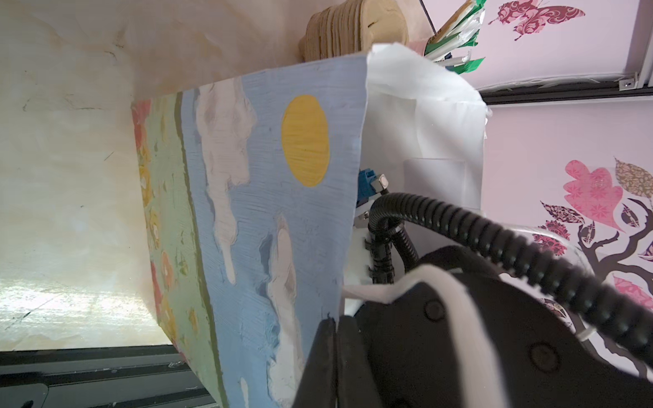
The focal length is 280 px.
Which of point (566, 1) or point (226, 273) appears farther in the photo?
point (566, 1)

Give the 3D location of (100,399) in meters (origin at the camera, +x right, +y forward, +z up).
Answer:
(-0.208, 0.280, -0.167)

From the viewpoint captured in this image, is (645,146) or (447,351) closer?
(447,351)

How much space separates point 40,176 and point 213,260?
0.580 feet

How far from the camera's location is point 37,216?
0.226 meters

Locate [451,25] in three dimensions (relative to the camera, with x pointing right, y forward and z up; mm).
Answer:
(176, 370, 235)

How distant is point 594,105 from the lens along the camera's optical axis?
731mm

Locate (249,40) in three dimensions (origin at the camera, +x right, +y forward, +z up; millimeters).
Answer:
(-93, 325, 185)

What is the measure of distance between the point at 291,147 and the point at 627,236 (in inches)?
35.27

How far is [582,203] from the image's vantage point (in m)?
0.706

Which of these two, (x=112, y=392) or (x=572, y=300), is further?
(x=112, y=392)

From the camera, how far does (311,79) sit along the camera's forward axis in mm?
88

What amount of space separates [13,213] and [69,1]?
6.25 inches

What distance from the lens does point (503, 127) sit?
87.3 centimetres

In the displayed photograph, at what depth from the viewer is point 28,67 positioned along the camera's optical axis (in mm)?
206

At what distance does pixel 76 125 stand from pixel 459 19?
44.3cm

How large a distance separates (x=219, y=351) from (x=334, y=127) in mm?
153

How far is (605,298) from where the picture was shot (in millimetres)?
63

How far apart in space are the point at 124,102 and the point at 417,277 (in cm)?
28.5

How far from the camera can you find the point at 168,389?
1.067 ft

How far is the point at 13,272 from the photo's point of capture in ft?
0.732

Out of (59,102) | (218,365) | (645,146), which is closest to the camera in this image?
(218,365)

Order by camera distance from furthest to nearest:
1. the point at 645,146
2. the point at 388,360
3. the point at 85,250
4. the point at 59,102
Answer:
1. the point at 645,146
2. the point at 85,250
3. the point at 59,102
4. the point at 388,360
